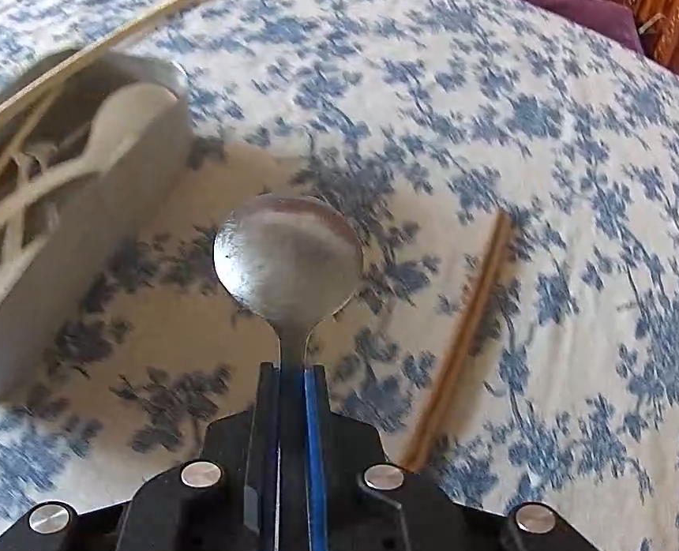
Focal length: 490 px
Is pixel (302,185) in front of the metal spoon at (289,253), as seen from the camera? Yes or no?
No
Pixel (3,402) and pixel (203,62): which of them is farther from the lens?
Pixel (203,62)
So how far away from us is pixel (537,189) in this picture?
~30.9 cm
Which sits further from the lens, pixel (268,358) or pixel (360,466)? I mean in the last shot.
Pixel (268,358)
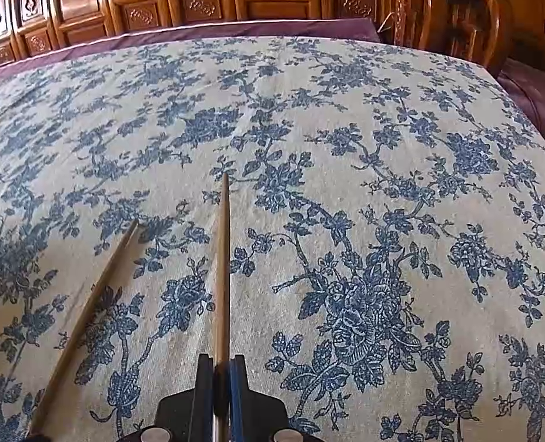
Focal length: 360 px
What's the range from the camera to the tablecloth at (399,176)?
~24.9 cm
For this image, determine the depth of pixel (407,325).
~16.6 cm
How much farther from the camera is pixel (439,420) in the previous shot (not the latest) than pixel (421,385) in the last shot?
6.6 cm
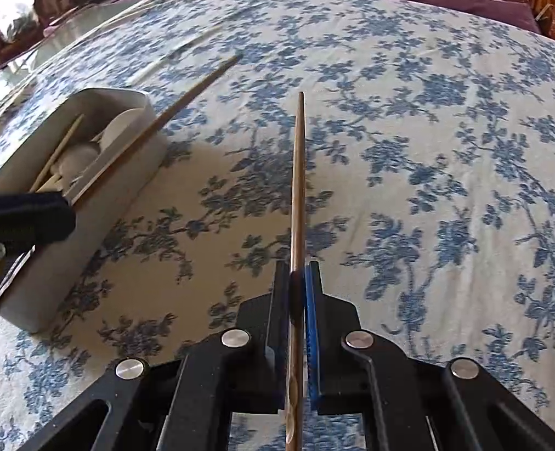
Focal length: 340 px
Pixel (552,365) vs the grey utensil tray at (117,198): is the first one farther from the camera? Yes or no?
No
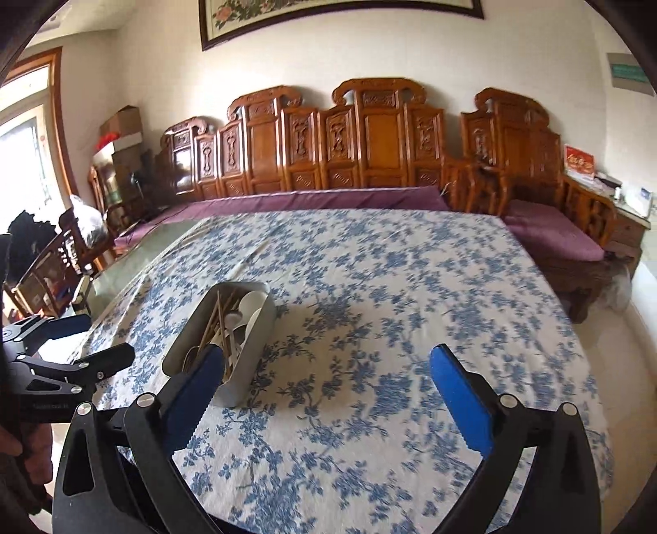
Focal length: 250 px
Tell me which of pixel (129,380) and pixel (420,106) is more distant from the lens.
Pixel (420,106)
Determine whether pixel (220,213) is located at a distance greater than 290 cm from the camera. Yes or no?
No
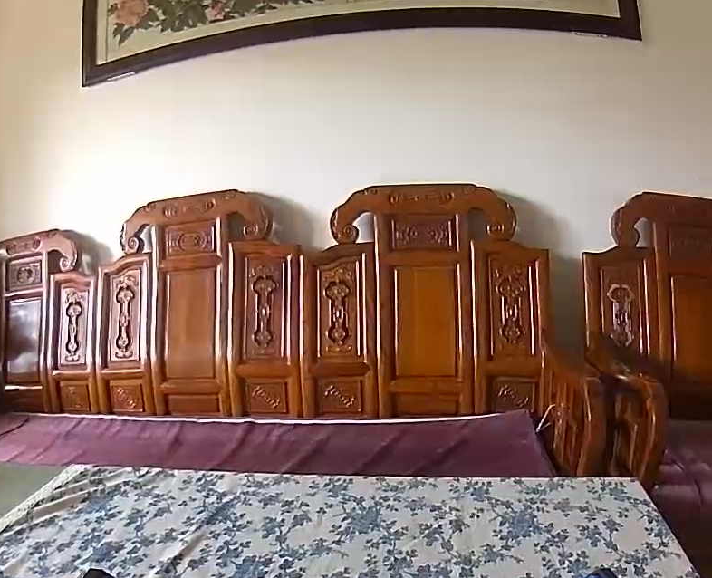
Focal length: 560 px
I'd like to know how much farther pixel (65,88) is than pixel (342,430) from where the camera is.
~35.4 cm
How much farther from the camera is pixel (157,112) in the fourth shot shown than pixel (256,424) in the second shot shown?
128.2 cm
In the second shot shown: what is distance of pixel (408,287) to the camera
~18.3 cm
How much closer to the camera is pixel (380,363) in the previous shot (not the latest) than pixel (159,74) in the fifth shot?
136.2 cm
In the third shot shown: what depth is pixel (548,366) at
~13.5 cm
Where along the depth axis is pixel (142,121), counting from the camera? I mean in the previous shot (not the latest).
~141.4 cm
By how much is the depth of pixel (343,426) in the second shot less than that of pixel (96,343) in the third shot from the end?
5.1 cm
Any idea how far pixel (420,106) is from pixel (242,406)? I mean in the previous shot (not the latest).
~144.5 cm
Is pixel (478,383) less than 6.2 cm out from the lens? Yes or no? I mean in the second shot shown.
No
